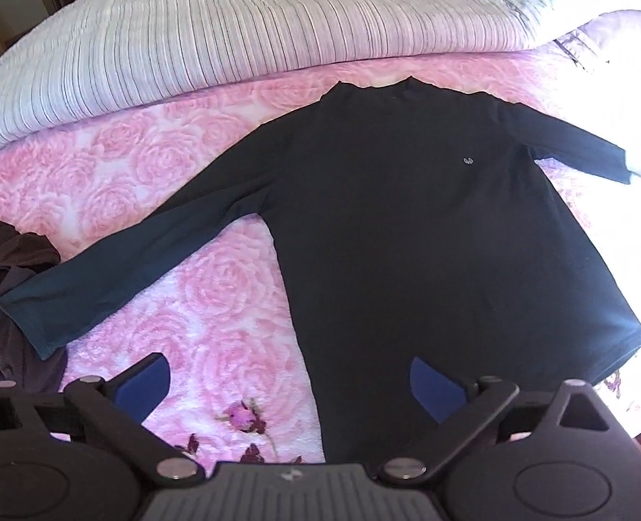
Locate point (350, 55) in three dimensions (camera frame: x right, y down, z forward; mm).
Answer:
(64, -401, 687)

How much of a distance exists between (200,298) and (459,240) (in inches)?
13.95

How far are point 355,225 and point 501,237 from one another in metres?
0.215

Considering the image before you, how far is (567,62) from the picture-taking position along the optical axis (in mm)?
751

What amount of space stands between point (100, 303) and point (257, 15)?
1.874 ft

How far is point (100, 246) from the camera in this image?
448 millimetres

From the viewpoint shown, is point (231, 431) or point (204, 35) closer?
point (231, 431)

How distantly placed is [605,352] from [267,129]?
24.32 inches

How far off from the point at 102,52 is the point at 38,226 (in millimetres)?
351

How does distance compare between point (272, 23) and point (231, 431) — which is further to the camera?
point (272, 23)

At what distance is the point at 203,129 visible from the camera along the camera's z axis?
2.060ft

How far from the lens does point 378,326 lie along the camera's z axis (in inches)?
18.03

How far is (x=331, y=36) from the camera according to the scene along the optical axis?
2.120 feet

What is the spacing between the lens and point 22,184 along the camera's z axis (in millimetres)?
573

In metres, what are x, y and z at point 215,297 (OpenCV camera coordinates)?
(-0.132, 0.046, 0.477)

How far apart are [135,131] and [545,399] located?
0.731 meters

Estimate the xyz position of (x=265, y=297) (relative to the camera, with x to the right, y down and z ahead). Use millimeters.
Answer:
(-68, 46, 478)

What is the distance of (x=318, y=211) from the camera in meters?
0.529

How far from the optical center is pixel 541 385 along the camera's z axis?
419 mm

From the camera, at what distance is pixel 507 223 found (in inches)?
20.91
